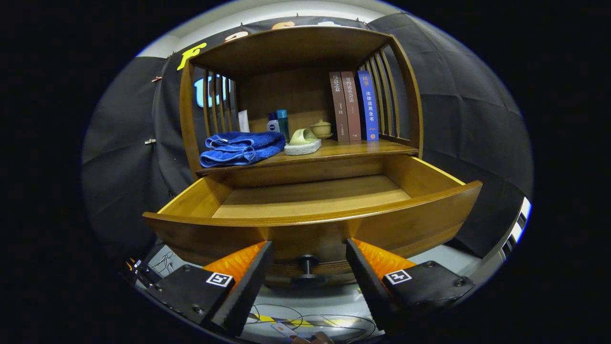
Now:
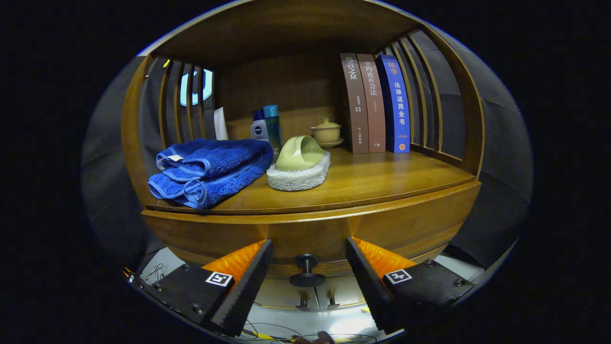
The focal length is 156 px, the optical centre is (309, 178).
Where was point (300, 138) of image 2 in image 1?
[302, 130]
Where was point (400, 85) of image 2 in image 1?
[371, 93]
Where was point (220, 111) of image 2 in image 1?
[245, 112]
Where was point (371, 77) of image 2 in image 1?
[350, 89]
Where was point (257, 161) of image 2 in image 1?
[276, 144]
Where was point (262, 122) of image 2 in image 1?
[275, 121]
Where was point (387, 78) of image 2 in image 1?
[361, 89]
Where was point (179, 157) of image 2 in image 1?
[226, 140]
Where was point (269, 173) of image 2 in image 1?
[286, 147]
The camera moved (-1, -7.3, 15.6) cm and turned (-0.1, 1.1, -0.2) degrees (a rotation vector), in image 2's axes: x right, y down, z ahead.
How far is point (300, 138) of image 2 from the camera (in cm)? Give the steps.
Match in image 1: (302, 130)
Lens distortion: too large to triangulate
Estimated depth ≈ 19.0 cm
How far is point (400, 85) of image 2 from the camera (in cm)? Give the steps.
Match in image 1: (371, 93)
Lens distortion: too large to triangulate
Estimated depth ≈ 22.6 cm
